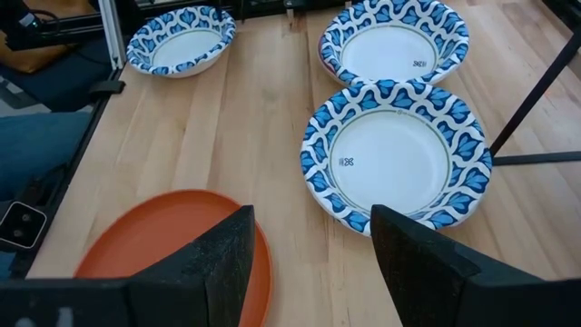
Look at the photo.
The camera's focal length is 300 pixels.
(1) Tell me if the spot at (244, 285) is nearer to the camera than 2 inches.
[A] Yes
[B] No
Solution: B
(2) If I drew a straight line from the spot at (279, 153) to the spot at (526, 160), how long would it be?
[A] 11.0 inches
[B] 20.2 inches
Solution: A
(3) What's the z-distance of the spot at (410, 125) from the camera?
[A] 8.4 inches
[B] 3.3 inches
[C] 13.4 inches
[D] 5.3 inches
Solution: C
